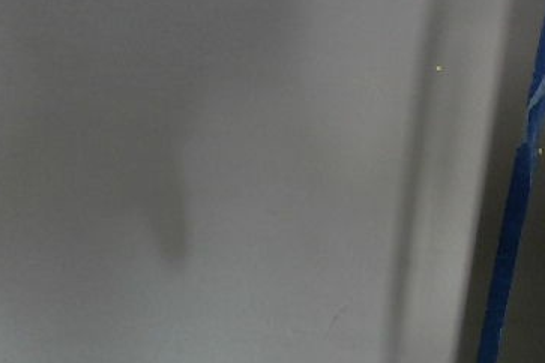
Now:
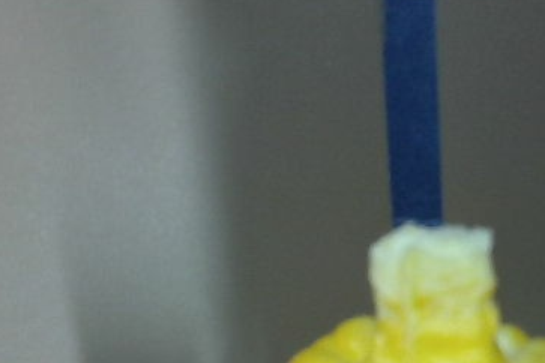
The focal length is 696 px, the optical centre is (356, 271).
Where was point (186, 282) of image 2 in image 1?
out of view
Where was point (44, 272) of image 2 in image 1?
out of view
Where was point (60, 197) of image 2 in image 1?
out of view
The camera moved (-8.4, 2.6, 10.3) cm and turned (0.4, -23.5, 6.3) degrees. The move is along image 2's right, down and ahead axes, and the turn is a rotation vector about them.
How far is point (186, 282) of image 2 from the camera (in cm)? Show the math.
In image 1: out of view, so can't triangulate
Depth by eye ≈ 14.1 cm
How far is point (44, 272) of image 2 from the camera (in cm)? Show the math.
In image 1: out of view, so can't triangulate
Depth by eye ≈ 14.0 cm
